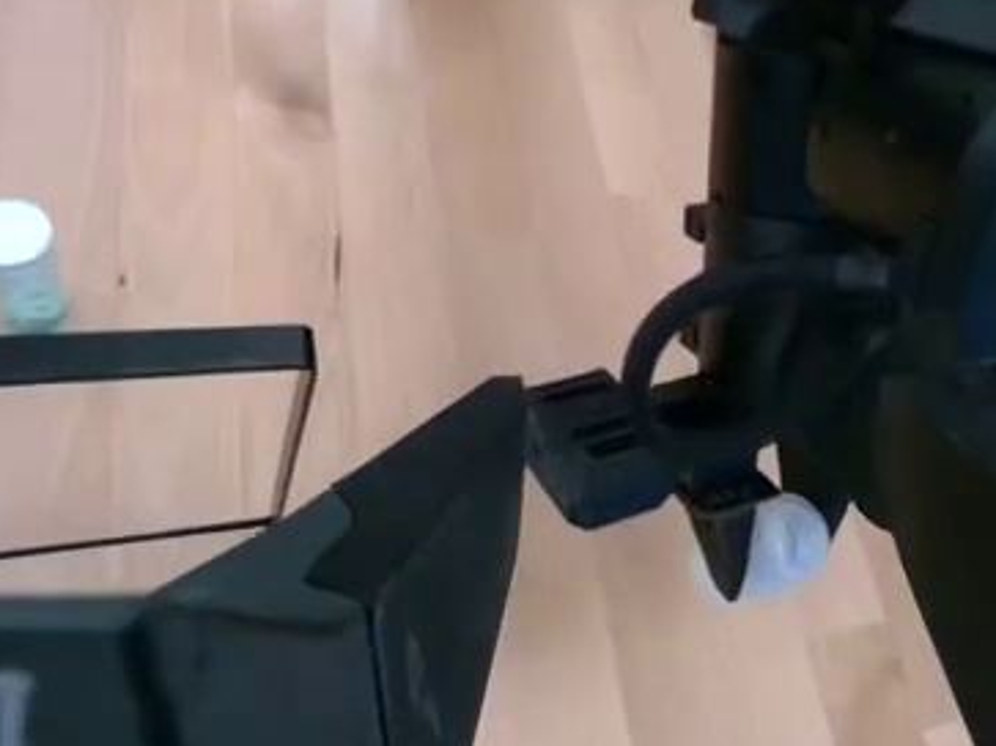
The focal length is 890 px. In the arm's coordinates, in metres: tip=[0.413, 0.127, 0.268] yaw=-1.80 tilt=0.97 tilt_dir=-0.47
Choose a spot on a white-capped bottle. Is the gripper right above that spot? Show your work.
White-capped bottle: at (12, 261)
Going straight down, the gripper lands at: (387, 710)
Gap right in the picture ≈ -0.151 m
Gap up in the picture ≈ 0.123 m
Picture right, in the arm's axes = (cos(yaw), sin(yaw)) = (cos(-1.80), sin(-1.80)) = (-0.227, -0.974)
Picture up, in the arm's axes = (-sin(yaw), cos(yaw)) = (0.974, -0.227)
Move = gap right * picture right + gap up * picture up = -0.151 * (-0.227, -0.974) + 0.123 * (0.974, -0.227) = (0.154, 0.119) m
Target = tip + move = (0.413, 0.127) + (0.154, 0.119) = (0.567, 0.246) m
Distance to move = sqrt(0.154^2 + 0.119^2) = 0.195 m
Lined up (within 0.02 m)? 0.195 >= 0.02, so no
